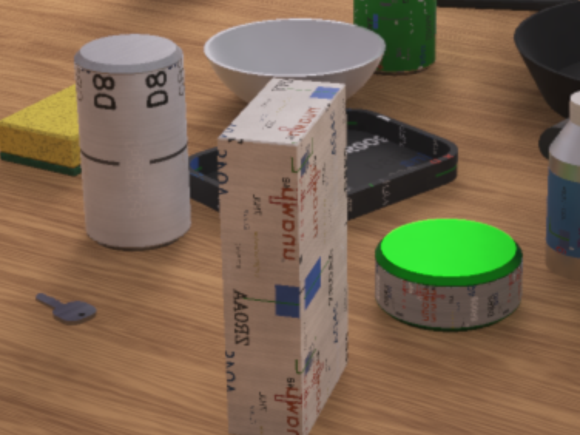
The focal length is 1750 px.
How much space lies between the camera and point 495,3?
1525 millimetres

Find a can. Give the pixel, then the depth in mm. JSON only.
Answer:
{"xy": [448, 275], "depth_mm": 968}

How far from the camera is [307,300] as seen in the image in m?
0.858

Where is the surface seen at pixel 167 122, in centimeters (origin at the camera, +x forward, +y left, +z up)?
(106.0, 7.4, 5.7)

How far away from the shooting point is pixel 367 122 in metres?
1.253

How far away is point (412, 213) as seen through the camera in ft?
3.713

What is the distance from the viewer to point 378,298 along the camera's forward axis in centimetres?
100.3

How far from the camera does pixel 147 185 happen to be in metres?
1.068

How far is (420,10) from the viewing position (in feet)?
4.444

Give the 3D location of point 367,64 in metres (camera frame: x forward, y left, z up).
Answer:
(1.273, -0.057, 0.112)

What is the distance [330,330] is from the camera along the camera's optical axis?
0.908m
